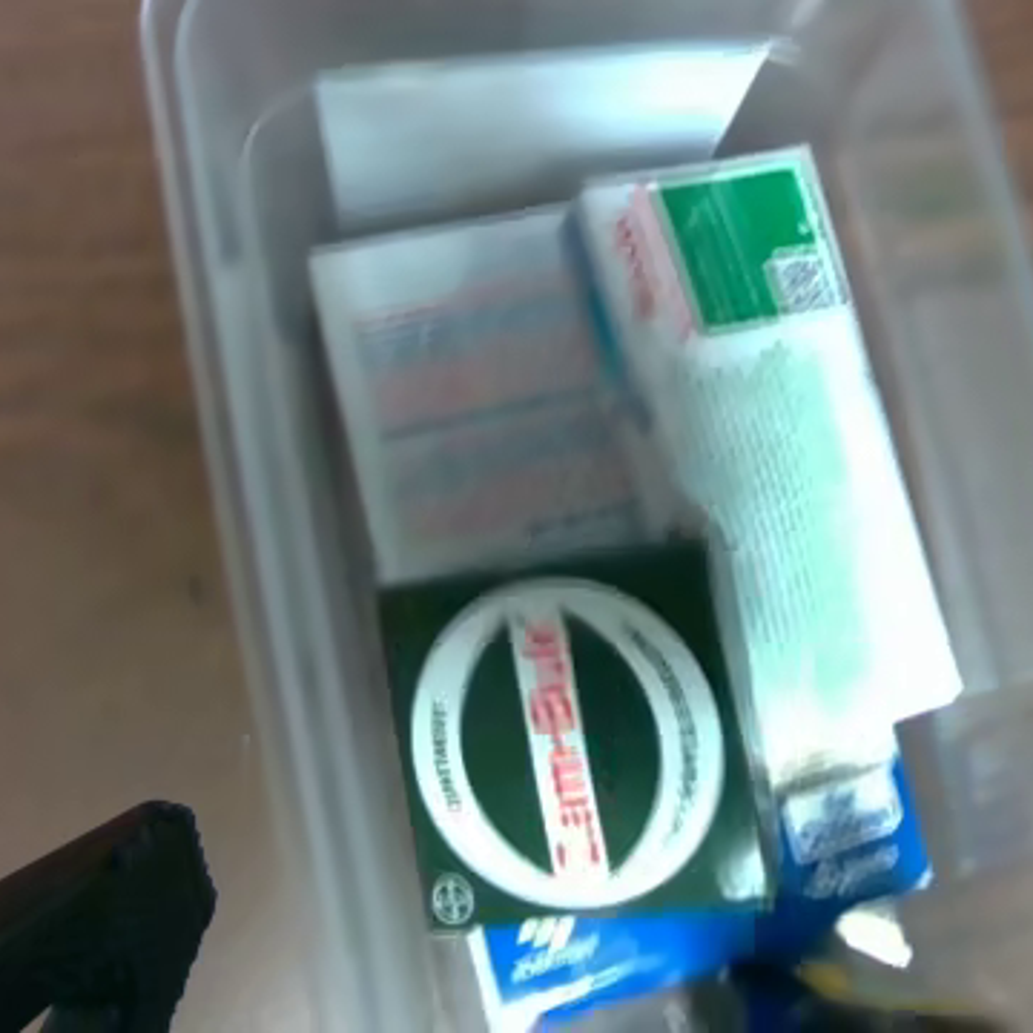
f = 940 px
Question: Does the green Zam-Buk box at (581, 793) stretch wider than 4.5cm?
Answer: Yes.

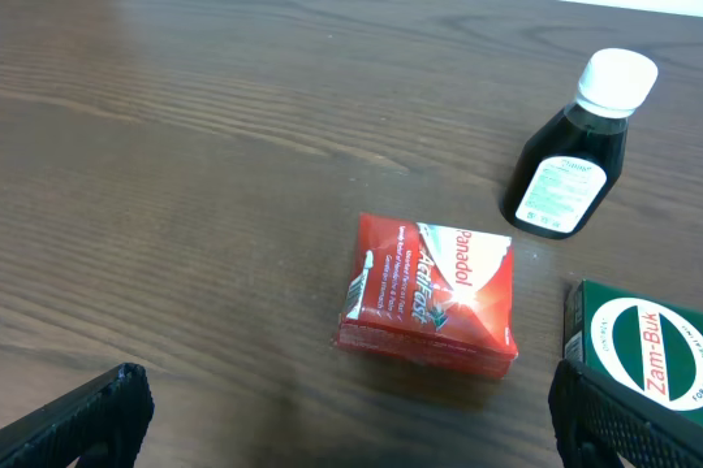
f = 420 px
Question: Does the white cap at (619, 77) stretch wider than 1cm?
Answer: Yes.

